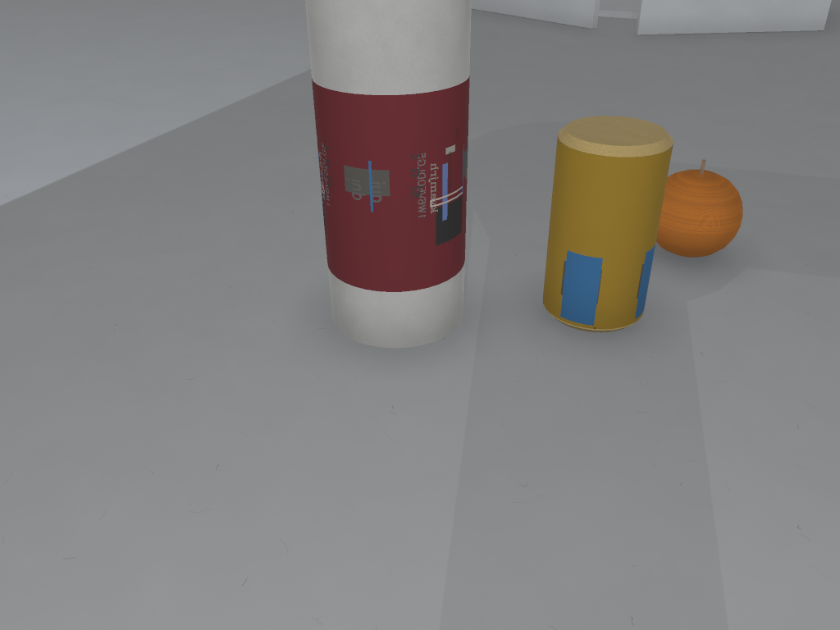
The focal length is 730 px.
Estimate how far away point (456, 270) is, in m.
0.446
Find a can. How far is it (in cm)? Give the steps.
Position in the image: (604, 221)
Opposite edges: (583, 330), (619, 117)
Size in pixels = sqrt((619 - 583)**2 + (330 - 117)**2) = 216 px
Physical size ~ 13.1 cm
Depth = focal length * physical size / size in pixels = 730 * 13.1 / 216 = 44.3 cm
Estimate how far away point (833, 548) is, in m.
0.315
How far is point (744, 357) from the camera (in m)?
0.439
